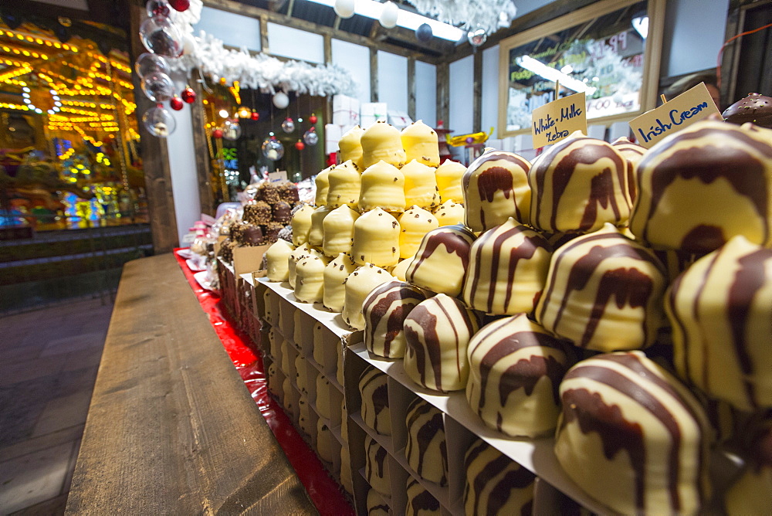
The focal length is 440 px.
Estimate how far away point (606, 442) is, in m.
0.323
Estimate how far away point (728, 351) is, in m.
0.309
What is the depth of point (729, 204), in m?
0.322
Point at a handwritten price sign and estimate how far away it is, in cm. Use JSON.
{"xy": [673, 116], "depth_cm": 42.0}
